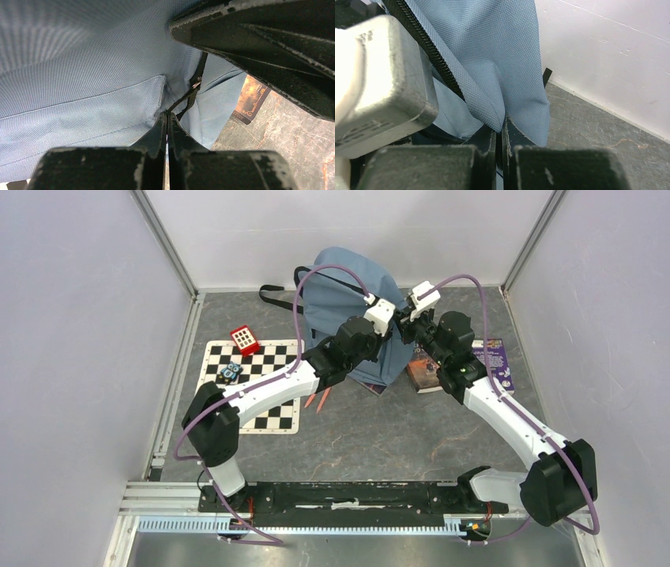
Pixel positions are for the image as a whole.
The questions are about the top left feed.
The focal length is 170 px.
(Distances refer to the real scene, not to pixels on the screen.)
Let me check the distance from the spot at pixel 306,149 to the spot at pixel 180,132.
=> 351 millimetres
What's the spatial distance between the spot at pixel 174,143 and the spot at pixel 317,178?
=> 371 millimetres
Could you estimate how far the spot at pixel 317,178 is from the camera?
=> 308 millimetres
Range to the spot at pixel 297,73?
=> 71 millimetres
